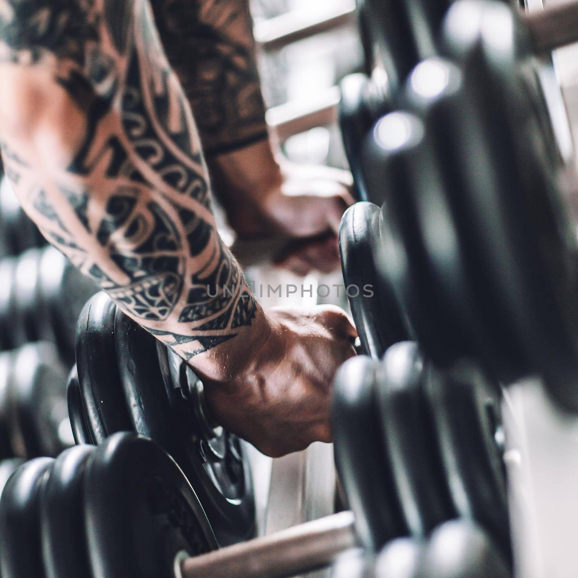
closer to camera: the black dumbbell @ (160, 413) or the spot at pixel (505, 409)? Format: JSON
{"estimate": "spot at pixel (505, 409)"}

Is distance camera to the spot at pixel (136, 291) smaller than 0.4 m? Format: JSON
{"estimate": false}

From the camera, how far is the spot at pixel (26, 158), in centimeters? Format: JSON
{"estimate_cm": 62.5}

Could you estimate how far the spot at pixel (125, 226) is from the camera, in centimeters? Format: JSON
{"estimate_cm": 64.3}

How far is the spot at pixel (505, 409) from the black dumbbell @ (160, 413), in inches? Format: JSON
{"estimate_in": 9.7}

